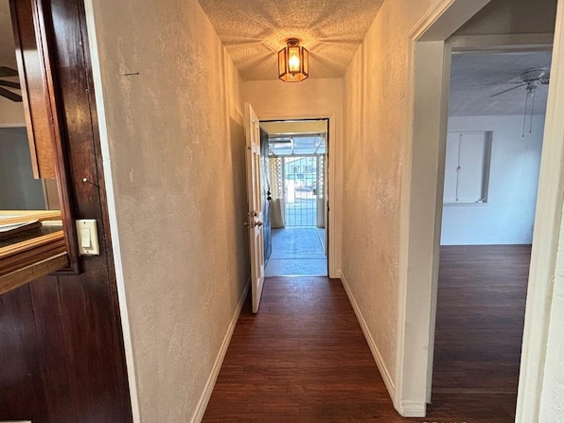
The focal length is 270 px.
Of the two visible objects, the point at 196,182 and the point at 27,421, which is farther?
the point at 196,182

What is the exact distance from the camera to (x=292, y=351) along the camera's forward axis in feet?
6.79

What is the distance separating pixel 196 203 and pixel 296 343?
141 centimetres

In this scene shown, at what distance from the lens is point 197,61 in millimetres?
1594

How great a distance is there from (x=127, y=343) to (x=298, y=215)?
633cm

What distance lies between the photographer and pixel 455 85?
3.07 m

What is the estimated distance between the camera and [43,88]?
0.80 meters

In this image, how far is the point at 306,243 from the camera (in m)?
5.22

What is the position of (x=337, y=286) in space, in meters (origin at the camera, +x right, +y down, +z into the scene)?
(0.66, 0.89, 3.18)

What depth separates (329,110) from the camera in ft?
10.2

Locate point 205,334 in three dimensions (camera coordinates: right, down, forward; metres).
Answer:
(-0.47, 0.76, 1.66)

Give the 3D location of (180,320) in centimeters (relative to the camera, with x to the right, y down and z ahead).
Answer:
(-49, 53, 130)

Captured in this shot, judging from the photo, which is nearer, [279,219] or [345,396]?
[345,396]

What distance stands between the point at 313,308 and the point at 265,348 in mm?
743

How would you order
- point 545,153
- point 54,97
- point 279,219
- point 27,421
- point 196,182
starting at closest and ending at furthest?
point 545,153 → point 54,97 → point 27,421 → point 196,182 → point 279,219

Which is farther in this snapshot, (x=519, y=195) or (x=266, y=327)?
(x=519, y=195)

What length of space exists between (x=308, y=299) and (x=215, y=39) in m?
2.52

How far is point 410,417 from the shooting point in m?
1.51

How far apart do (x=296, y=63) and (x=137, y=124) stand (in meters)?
1.59

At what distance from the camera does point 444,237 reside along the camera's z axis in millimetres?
4870

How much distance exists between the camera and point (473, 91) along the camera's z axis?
10.7ft

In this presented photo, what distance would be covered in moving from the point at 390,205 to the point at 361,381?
118 centimetres

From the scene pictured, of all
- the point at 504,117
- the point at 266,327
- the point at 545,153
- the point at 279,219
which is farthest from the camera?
the point at 279,219
